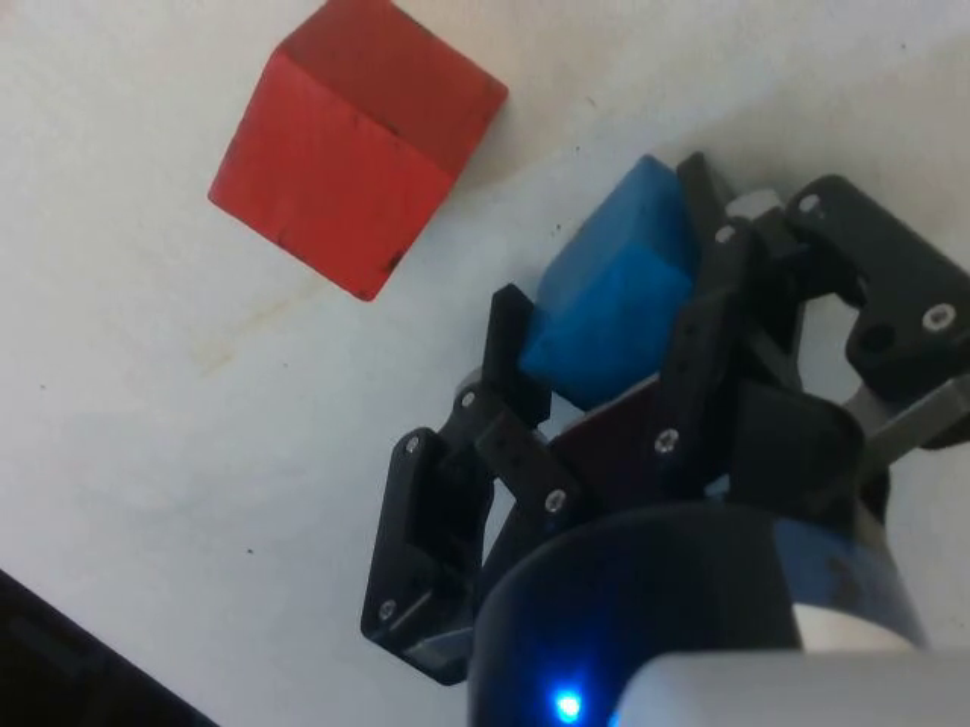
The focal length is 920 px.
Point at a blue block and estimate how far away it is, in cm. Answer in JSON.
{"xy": [617, 283], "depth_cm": 21.3}
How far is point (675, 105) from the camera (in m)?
0.24
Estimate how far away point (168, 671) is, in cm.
52.9
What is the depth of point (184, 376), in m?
0.36
